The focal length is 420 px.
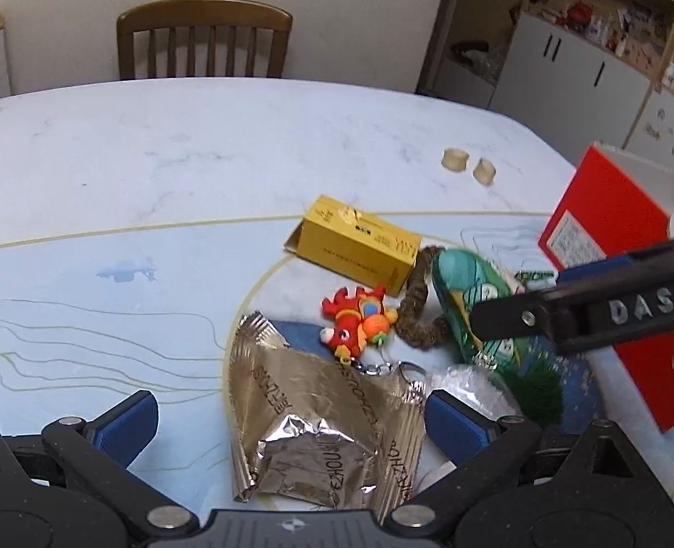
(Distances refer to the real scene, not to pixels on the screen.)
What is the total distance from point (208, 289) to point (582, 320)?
19.2cm

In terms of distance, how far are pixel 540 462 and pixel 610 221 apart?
0.889 ft

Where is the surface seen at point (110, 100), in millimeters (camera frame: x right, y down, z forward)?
(-250, -201, 392)

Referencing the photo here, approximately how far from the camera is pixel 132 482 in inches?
2.51

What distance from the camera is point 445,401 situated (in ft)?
0.42

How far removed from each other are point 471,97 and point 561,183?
2.53 meters

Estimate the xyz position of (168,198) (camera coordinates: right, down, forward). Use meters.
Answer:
(-0.122, -0.057, 0.284)

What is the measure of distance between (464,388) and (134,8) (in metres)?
1.05

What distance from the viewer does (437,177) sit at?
0.40 metres

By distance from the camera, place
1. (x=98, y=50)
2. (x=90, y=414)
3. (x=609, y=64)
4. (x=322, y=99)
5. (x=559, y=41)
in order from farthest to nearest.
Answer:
(x=559, y=41)
(x=609, y=64)
(x=98, y=50)
(x=322, y=99)
(x=90, y=414)

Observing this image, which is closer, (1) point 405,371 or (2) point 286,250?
(1) point 405,371

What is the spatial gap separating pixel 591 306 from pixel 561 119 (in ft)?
7.92

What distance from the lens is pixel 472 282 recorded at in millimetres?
210

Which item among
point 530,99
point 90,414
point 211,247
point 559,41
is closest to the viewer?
point 90,414

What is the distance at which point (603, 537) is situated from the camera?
4.6cm

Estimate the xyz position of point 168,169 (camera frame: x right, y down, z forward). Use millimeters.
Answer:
(-135, -87, 313)

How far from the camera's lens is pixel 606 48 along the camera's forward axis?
1.81 meters

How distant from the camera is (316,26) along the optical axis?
42.73 inches

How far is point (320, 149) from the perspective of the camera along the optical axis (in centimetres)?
38.5

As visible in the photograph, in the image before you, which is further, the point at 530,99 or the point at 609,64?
the point at 530,99

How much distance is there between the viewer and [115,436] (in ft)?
0.32

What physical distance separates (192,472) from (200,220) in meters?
0.17

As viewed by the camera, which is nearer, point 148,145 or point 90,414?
point 90,414
